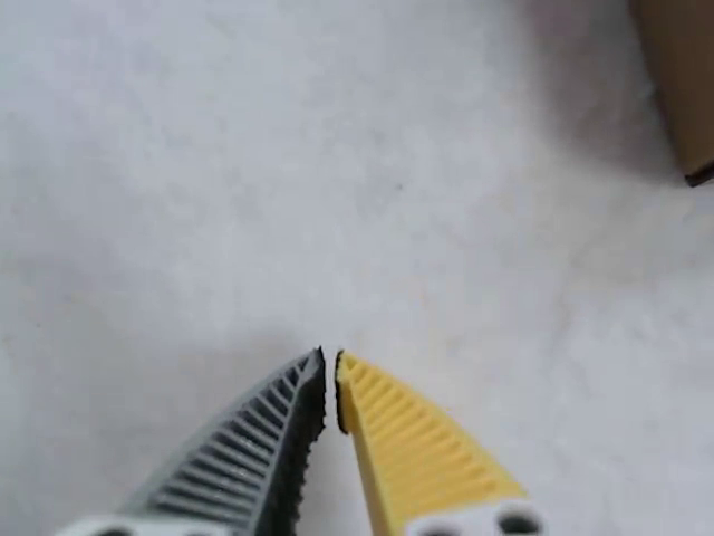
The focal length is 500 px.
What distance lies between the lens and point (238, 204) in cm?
16.7

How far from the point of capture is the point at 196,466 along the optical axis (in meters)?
0.091

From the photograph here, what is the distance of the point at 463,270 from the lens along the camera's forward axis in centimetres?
15.9

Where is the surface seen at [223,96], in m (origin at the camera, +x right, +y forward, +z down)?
(-0.046, 0.173, -0.059)

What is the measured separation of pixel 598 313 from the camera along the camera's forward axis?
0.155m

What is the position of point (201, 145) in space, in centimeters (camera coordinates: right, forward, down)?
(-5.3, 17.1, -4.2)

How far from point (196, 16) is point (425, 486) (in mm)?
170

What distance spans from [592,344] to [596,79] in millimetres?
85

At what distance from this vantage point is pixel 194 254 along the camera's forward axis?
16.6 centimetres

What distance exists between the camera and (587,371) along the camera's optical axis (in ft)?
0.501

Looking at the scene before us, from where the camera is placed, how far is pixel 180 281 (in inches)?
6.51

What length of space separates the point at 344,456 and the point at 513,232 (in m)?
0.087

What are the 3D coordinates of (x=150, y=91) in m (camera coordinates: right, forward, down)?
(-0.072, 0.175, -0.062)

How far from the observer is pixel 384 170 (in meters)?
0.165

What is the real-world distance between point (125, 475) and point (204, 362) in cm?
4.2

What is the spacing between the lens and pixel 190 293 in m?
0.165

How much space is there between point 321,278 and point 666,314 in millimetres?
106

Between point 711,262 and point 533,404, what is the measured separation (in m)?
0.070
